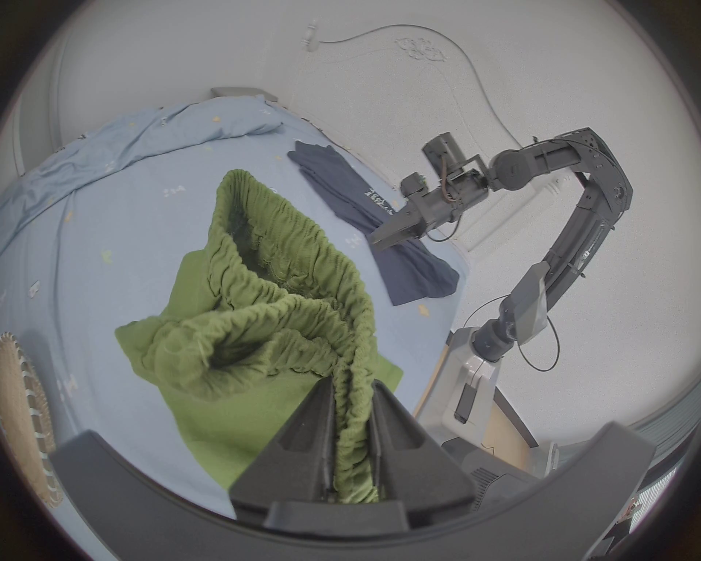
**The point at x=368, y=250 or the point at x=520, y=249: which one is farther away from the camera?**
The point at x=520, y=249.

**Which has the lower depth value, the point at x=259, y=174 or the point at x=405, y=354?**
The point at x=405, y=354.

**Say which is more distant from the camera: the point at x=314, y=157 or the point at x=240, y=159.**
The point at x=314, y=157.

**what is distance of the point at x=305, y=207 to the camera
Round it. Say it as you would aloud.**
Forty-five centimetres.

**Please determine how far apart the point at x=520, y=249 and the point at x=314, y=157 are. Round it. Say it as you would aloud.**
Eighty-two centimetres.

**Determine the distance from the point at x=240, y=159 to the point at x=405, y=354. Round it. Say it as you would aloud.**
Sixty-seven centimetres.

